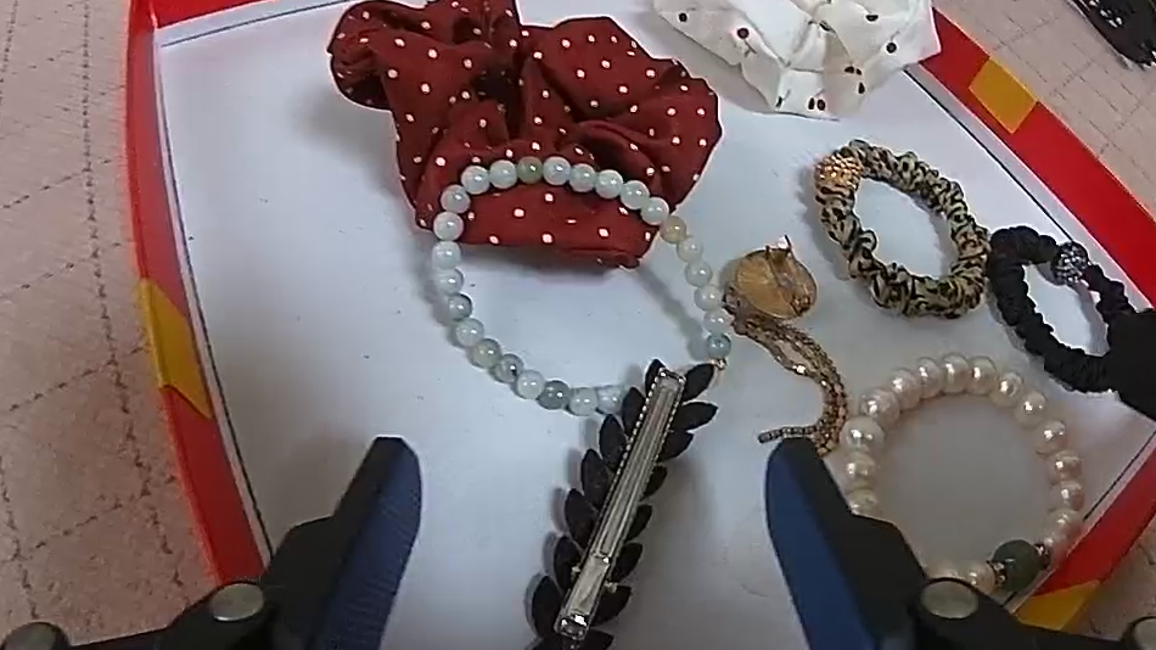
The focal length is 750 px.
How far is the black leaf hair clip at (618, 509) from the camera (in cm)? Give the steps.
Actual size: about 1.6 cm
Endpoints: (570, 488), (647, 522)
Size in the image = sqrt((647 - 570)^2 + (522 - 488)^2) = 84 px
Distance = focal length * actual size / size in the image = 750 * 1.6 / 84 = 14.3 cm
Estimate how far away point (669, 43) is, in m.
0.24
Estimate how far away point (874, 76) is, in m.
0.22
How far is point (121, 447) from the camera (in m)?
0.14
